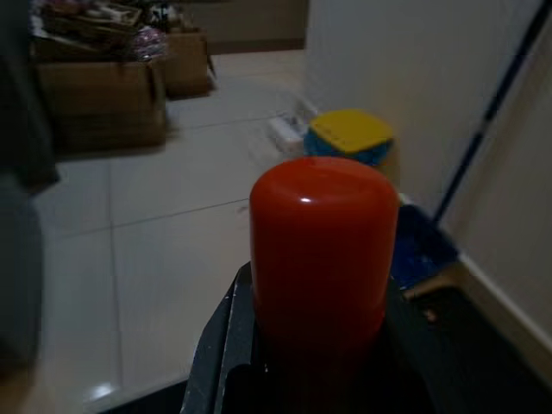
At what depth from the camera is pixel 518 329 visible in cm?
83.9

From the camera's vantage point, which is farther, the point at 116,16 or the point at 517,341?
the point at 116,16

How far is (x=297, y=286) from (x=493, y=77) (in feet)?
2.997

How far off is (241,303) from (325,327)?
2.0 cm

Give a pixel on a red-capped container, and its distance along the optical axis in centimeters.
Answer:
[317, 246], 5.8 centimeters

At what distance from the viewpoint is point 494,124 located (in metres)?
0.793

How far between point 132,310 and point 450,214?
2.896ft

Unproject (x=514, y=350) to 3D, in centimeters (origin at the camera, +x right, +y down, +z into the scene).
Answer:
(57.6, 35.7, 85.1)

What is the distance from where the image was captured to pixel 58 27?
1.160 m

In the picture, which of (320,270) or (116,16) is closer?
(320,270)

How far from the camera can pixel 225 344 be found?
0.066m

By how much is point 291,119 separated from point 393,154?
52.3 cm

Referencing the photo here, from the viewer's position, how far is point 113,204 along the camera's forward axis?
116.5 centimetres

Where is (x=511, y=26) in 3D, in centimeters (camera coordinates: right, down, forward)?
(48.8, -36.6, 72.9)

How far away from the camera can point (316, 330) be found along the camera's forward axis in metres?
0.063

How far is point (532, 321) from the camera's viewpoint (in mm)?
816

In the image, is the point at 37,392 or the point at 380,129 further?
the point at 380,129

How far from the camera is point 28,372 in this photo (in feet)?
2.576
